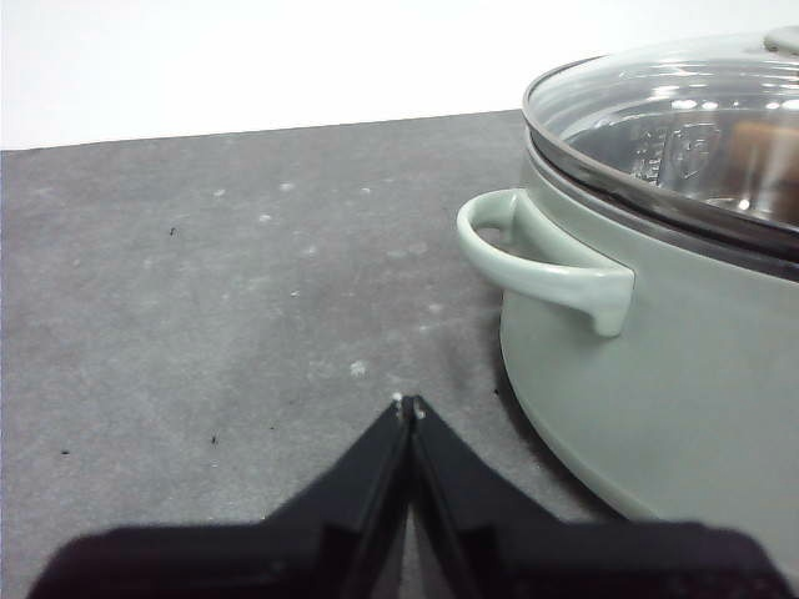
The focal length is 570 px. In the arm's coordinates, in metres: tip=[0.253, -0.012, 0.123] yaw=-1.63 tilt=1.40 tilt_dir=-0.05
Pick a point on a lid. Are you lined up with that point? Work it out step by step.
Lid: pixel (728, 137)
Going straight down, the gripper lands: below the image
Offset right in the image ~ 0.175 m
Offset up in the image ~ 0.212 m
Image right, in the arm's axes = (cos(yaw), sin(yaw)) = (cos(-1.63), sin(-1.63)) = (-0.059, -0.998)
Image up, in the arm's axes = (-sin(yaw), cos(yaw)) = (0.998, -0.059)
Move = offset right * image right + offset up * image up = 0.175 * (-0.059, -0.998) + 0.212 * (0.998, -0.059) = (0.201, -0.187) m
New position = tip + move = (0.253, -0.012) + (0.201, -0.187) = (0.454, -0.199) m
Length of the move = sqrt(0.201**2 + (-0.187)**2) = 0.275 m
Lined up (within 0.02 m)? 0.275 >= 0.02, so no
